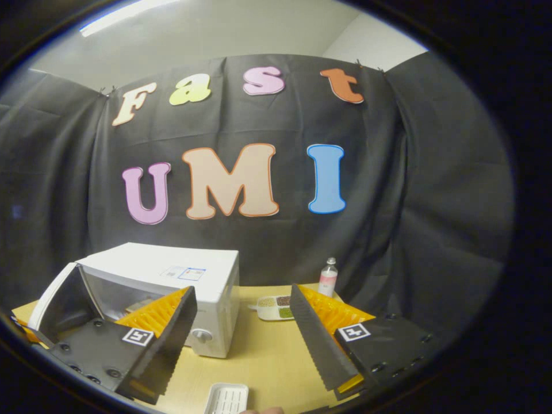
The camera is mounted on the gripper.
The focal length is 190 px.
[request] Is the microwave located at (171, 271) more than 20 cm from where the picture was taken? (Y/N)
[reply] Y
[request] Could you estimate how far the point at (346, 87) is from the camera? Answer in centimetres. Leave out the unit.
[reply] 70.7
[request] What's the camera depth reading for the compartment dish located at (273, 308)? Answer in centimetres. Leave out the unit.
[reply] 55.7
